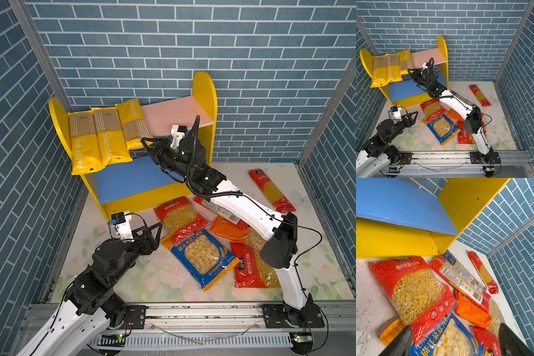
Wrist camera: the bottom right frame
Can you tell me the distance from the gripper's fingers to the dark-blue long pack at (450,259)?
~17.6 in
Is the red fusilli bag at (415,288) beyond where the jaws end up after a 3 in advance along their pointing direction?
yes
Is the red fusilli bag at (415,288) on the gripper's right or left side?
left
